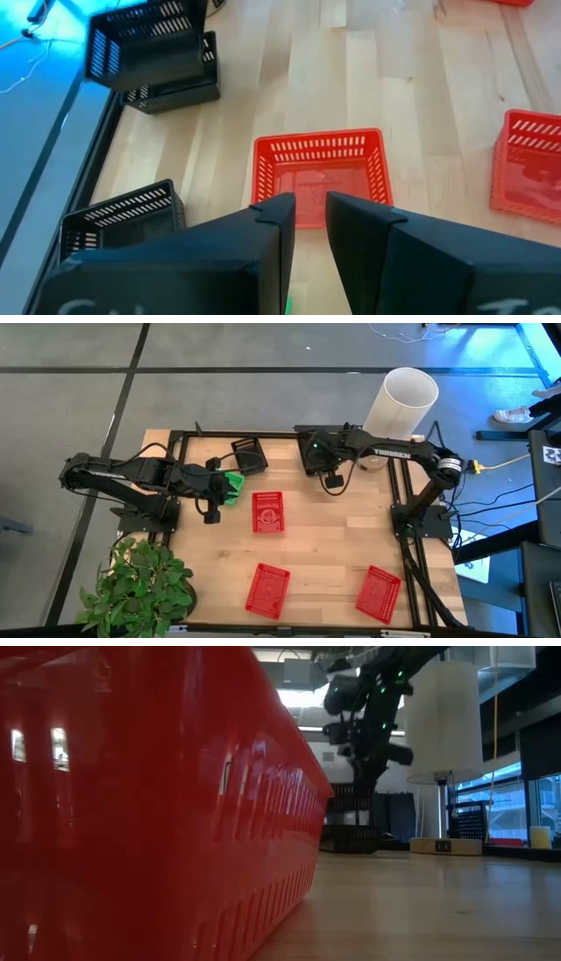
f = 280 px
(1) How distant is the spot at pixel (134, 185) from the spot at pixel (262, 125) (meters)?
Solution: 0.212 m.
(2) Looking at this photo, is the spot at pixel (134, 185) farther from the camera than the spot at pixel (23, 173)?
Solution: No.
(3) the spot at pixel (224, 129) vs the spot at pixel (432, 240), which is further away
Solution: The spot at pixel (224, 129).
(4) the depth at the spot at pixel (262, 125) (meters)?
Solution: 0.427 m.
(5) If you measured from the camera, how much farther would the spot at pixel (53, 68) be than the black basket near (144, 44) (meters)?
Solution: 1.491 m.
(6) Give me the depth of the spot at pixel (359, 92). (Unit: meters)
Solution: 0.422 m.
